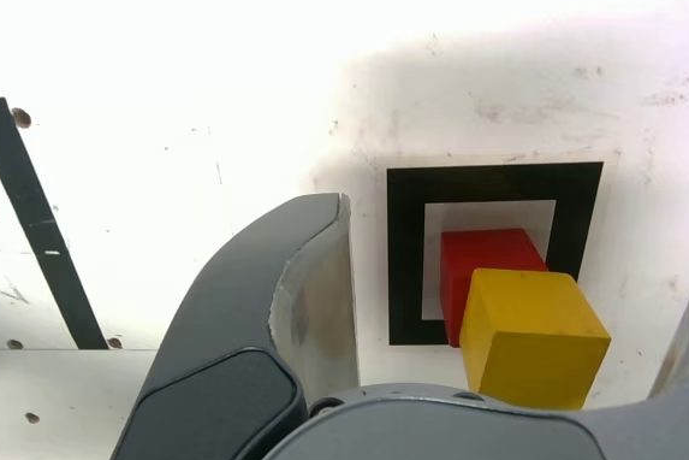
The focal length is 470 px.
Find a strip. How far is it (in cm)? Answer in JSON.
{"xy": [35, 231], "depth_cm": 24.5}
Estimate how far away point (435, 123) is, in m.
0.206
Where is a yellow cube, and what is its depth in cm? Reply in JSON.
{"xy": [534, 332], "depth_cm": 16.2}
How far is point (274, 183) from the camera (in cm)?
22.4
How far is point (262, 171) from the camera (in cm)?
22.1
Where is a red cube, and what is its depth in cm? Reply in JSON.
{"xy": [486, 254], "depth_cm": 21.1}
